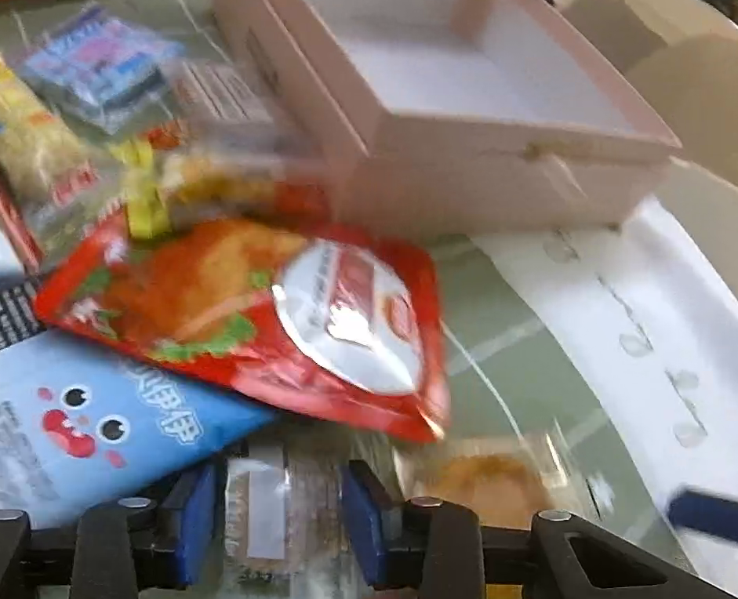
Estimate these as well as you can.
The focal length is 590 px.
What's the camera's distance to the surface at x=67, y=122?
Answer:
22.7 centimetres
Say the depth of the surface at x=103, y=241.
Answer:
18.1 centimetres
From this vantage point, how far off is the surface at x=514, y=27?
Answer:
37.5 centimetres
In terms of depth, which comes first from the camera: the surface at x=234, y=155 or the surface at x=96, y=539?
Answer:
the surface at x=96, y=539
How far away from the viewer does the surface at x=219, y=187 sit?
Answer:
20.3 centimetres
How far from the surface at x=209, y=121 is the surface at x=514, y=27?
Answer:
26.4 centimetres
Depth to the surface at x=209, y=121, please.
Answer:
21.1 centimetres
